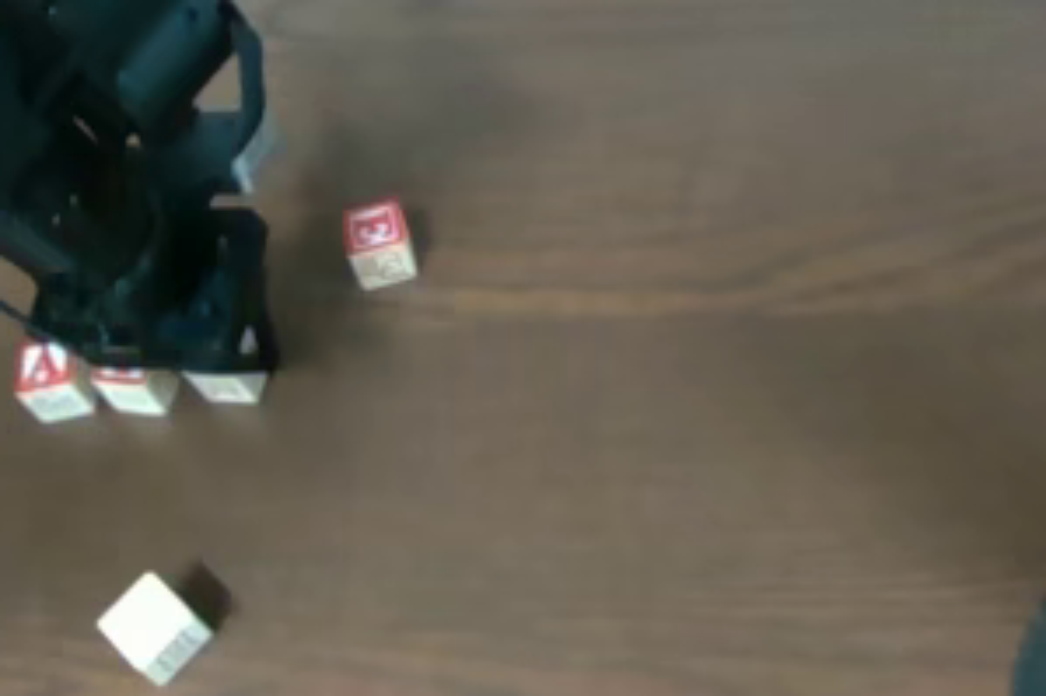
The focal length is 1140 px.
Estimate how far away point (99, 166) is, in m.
0.420
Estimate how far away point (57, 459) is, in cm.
56.7
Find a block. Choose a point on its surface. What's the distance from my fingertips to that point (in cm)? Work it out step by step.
Where the fingertips would meet: at (442, 691), depth ≈ 9.5 cm
Block: at (155, 631), depth ≈ 47.3 cm
Ahead = object depth − fingertip depth = 47.3 − 9.5 = 37.8 cm
Right of the fingertips ≈ -12.0 cm
Down from the fingertips ≈ 11.4 cm
Straight-line distance = √(ahead² + right² + down²) = √(37.8² + (-12.0)² + 11.4²) = 41.3 cm
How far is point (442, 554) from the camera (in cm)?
49.8
